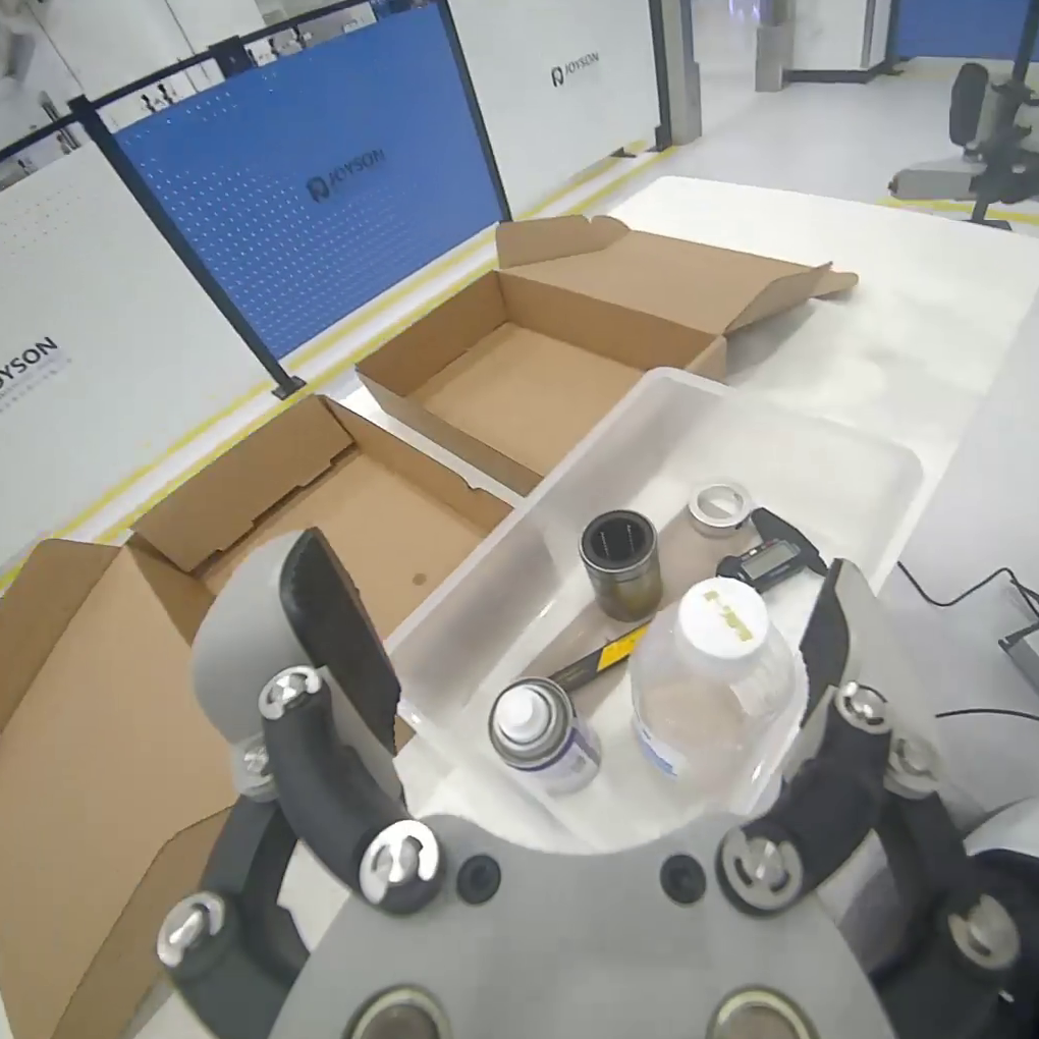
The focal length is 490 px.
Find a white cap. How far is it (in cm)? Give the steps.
Location: (521, 709)
Endpoints: (502, 694), (541, 734)
Apparent size = √((541 - 502)² + (734 - 694)²) = 56 px
Real size ≈ 2.5 cm
Depth = focal length × real size / apparent size = 490 × 2.5 / 56 = 21.9 cm
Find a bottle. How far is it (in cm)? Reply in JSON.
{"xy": [710, 668], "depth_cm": 15.7}
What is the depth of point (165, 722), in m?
0.314
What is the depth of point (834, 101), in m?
3.103
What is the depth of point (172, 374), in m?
1.940
